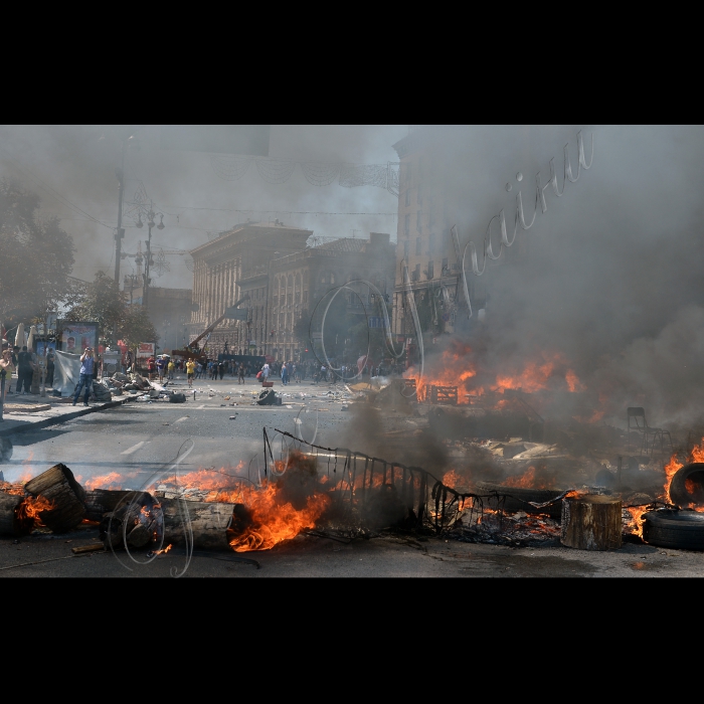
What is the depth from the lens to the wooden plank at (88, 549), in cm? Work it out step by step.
Edge pixels: (71, 551), (104, 546)
Actual span across the view ≈ 24.3 cm
Span in the image = √((104 - 71)² + (551 - 546)²) = 33 px
Focal length ≈ 660 px
Depth = focal length · actual span / span in the image = 660 · 24.3 / 33 = 486.0 cm
